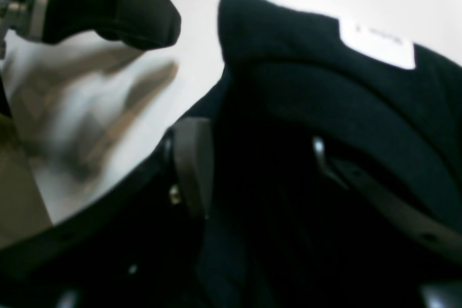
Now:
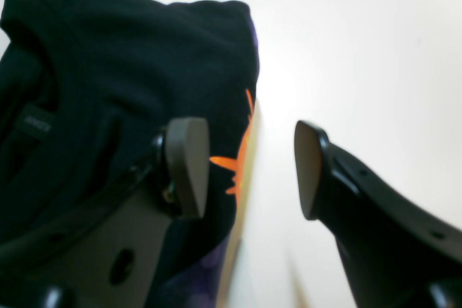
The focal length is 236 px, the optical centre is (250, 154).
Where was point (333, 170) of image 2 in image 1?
on the gripper
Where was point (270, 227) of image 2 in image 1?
out of view
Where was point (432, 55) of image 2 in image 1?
out of view
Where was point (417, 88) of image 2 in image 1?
out of view
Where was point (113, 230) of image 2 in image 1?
on the gripper
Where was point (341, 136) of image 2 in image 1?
out of view
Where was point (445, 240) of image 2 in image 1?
on the gripper
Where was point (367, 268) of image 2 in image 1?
on the gripper
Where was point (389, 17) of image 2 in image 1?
out of view
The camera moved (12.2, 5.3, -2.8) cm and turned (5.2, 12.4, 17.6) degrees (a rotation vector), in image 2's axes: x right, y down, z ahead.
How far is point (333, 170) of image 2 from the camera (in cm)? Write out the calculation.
In image 1: it moves with the camera, so can't triangulate
Depth ≈ 8.1 cm
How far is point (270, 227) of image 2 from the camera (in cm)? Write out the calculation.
In image 1: out of view, so can't triangulate
Depth ≈ 19.1 cm
